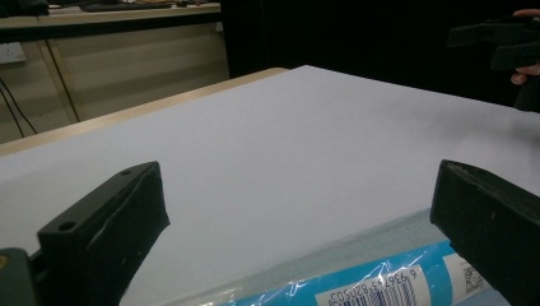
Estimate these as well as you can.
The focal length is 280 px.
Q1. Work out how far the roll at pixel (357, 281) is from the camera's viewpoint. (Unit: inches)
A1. 5.4

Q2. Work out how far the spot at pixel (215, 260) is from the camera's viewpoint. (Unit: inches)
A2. 8.4

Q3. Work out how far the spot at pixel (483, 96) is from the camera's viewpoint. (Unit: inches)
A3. 29.3

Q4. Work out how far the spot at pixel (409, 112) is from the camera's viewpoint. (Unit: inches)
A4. 18.0

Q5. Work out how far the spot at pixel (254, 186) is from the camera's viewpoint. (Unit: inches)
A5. 11.5

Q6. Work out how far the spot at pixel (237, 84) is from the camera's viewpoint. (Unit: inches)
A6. 25.2

